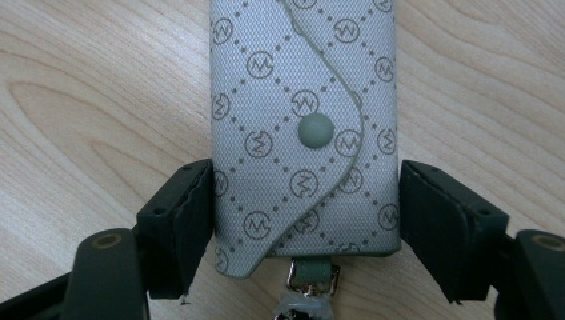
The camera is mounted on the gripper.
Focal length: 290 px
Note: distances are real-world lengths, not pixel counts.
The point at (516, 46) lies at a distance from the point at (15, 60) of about 19.6 centimetres.
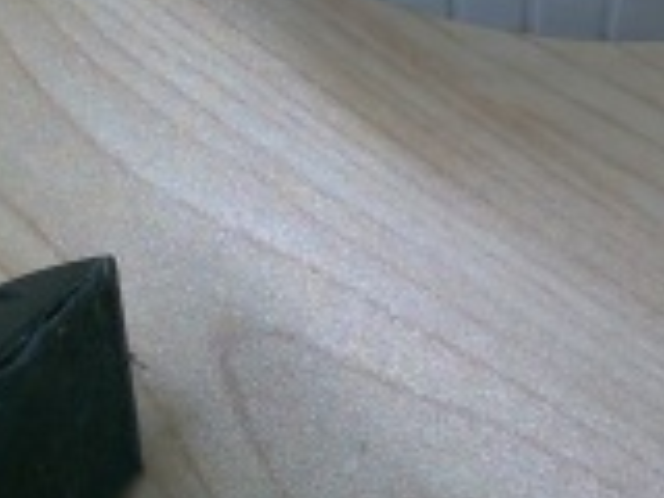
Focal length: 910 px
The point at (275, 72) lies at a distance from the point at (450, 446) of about 5.4 centimetres.
